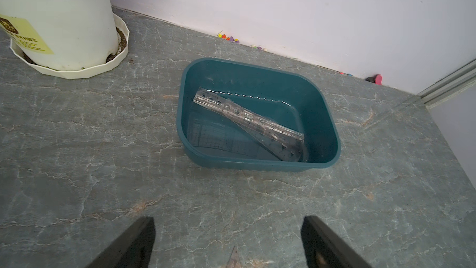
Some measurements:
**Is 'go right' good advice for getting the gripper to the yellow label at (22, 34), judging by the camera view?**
No.

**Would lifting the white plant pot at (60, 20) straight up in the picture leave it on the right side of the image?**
No.

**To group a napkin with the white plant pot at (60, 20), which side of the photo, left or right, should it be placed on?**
Left.

